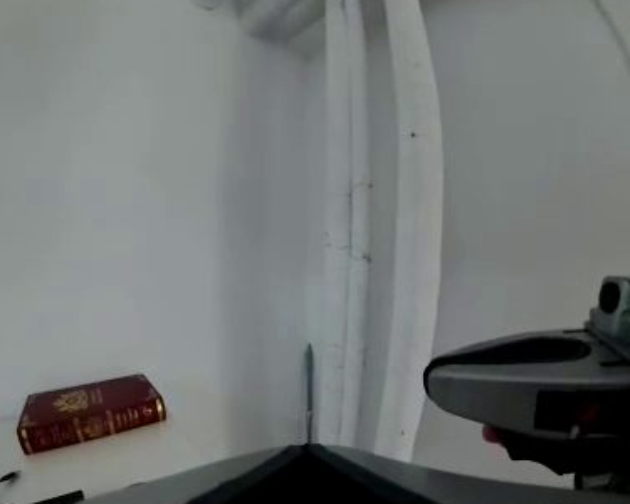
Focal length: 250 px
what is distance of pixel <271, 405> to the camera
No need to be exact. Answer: 0.75 metres
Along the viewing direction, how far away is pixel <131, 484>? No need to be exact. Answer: 0.19 metres
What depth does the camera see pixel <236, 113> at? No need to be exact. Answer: 0.77 metres
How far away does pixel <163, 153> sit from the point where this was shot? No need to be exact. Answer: 0.60 metres
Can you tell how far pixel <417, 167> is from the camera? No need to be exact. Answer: 0.46 metres
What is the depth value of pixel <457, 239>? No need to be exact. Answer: 0.56 metres
